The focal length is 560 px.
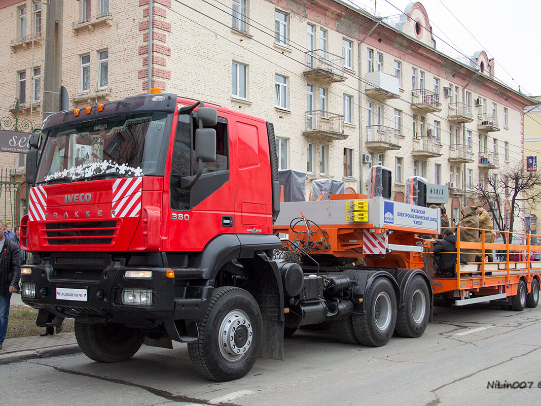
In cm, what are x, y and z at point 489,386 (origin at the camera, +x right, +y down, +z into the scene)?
(238, 200, 608)

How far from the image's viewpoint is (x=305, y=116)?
2646 centimetres

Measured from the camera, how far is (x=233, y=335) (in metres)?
6.23

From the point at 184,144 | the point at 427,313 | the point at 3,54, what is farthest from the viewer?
the point at 3,54

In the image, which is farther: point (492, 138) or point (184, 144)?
point (492, 138)

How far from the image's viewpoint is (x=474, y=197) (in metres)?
41.1

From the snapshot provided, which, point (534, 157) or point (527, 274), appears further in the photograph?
point (534, 157)

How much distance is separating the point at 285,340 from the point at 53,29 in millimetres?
6256

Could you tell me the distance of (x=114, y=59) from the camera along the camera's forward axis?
2077 cm

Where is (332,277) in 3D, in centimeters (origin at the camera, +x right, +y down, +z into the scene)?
(92, 110, 830)

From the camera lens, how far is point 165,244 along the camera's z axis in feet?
18.8

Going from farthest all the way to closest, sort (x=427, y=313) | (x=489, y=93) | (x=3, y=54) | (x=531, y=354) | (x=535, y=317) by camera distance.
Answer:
1. (x=489, y=93)
2. (x=3, y=54)
3. (x=535, y=317)
4. (x=427, y=313)
5. (x=531, y=354)

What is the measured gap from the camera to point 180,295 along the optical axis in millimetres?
5831

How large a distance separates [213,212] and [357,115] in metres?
24.6

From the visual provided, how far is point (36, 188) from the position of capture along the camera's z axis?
21.4 feet

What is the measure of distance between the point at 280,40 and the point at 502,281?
53.9ft

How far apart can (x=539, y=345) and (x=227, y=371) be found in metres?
5.31

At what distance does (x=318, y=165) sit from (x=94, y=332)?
20719 millimetres

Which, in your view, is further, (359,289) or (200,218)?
(359,289)

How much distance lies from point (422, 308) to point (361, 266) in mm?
1287

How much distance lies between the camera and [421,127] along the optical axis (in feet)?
119

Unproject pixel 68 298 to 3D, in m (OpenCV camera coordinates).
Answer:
(-2.14, 1.01, 6.01)

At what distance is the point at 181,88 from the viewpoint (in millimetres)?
20250
